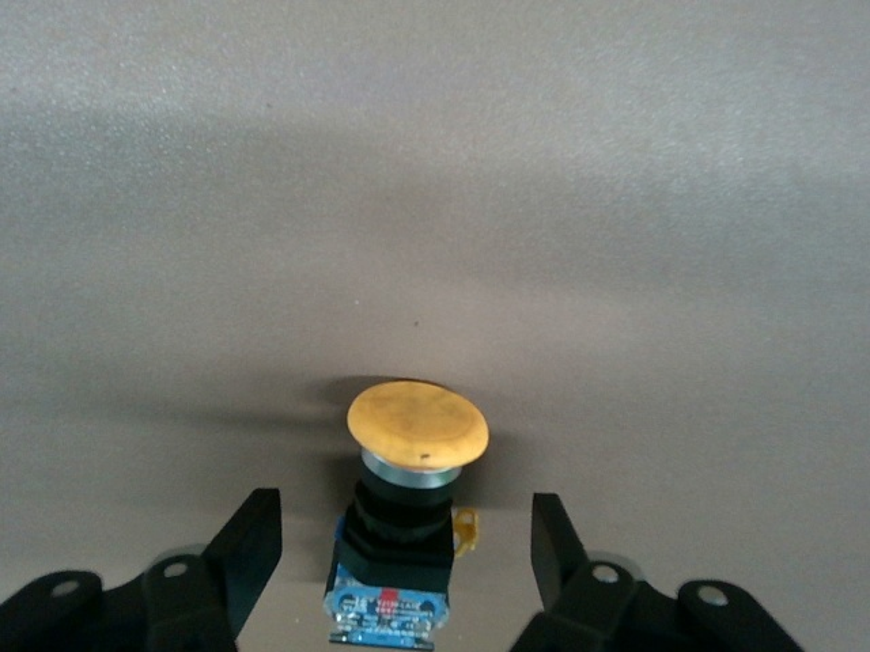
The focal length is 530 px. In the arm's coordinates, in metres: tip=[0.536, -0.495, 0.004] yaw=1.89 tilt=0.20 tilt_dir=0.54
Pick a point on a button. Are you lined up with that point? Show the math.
Button: at (409, 522)
Where the gripper would land: (406, 530)
Offset right in the image ≈ 0.001 m
Offset up in the image ≈ 0.015 m
Image right, in the arm's axes = (cos(yaw), sin(yaw)) = (cos(1.89), sin(1.89)) = (-0.314, 0.949)
Image up, in the arm's axes = (-sin(yaw), cos(yaw)) = (-0.949, -0.314)
Move = offset right × image right + offset up × image up = 0.001 × (-0.314, 0.949) + 0.015 × (-0.949, -0.314) = (-0.015, -0.004) m
Target = tip + move = (0.536, -0.495) + (-0.015, -0.004) = (0.521, -0.499) m
Length of the move = √((-0.015)² + (-0.004)²) = 0.016 m
Lined up (within 0.02 m)? 0.016 < 0.02, so yes
